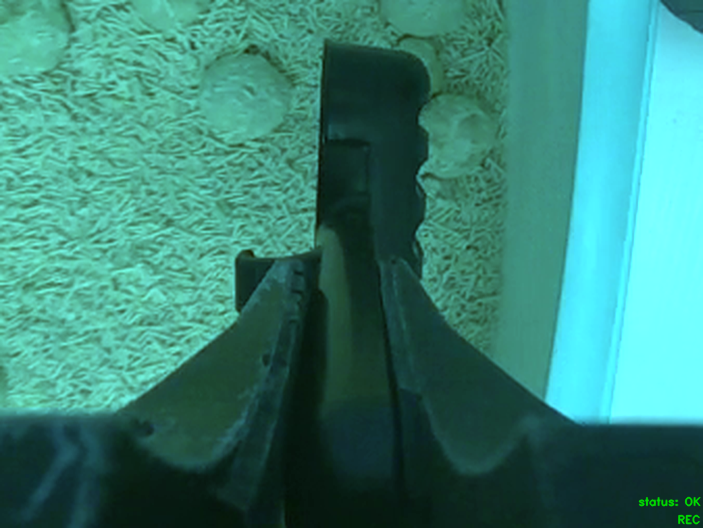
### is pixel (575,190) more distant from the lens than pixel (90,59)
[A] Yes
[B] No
B

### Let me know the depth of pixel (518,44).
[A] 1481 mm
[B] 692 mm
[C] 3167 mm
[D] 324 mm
D

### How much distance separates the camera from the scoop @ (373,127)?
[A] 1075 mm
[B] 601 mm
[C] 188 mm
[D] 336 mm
C

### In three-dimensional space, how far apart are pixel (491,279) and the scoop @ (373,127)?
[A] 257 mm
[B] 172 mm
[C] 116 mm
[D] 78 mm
B

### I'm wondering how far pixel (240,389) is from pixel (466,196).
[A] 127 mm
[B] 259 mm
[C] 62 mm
B

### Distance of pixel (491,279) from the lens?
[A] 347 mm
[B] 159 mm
A

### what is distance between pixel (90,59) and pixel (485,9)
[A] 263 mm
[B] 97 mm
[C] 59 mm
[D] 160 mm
D

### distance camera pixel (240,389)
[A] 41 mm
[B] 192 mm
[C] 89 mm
C

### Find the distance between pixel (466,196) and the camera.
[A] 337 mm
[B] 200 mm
A

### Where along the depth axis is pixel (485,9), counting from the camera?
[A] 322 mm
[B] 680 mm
A

